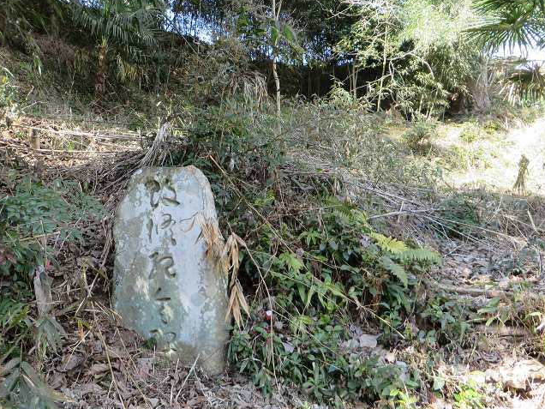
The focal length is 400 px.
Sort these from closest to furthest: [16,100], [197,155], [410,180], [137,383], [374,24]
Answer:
[137,383] < [197,155] < [16,100] < [410,180] < [374,24]

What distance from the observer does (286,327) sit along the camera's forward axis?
8.37ft

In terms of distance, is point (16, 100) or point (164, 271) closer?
point (164, 271)

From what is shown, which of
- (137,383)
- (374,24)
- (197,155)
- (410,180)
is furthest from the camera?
(374,24)

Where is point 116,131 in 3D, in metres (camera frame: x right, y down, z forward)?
(-1.71, -0.80, 4.29)

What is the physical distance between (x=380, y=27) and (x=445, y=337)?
8.23 m

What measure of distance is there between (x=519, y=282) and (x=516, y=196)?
8.90ft

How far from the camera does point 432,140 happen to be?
27.0 ft

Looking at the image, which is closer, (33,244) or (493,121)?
(33,244)

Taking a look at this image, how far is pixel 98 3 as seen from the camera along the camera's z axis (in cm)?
575

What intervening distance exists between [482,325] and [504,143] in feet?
22.7

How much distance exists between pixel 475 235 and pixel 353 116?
2.02 meters

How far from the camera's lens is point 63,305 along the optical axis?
2258 mm

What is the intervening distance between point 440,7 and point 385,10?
1519mm

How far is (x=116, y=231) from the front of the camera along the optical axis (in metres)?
2.40

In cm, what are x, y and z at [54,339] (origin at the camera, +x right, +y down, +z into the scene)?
(-104, 65, 187)

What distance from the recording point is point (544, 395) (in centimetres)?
241

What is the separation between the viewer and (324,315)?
8.75 ft

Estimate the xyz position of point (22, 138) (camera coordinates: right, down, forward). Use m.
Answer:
(-2.25, -0.59, 3.52)

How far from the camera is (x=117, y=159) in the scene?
340 cm

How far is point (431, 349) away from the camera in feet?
8.66

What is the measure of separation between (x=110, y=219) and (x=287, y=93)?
7.80 m

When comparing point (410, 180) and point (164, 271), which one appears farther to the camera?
point (410, 180)
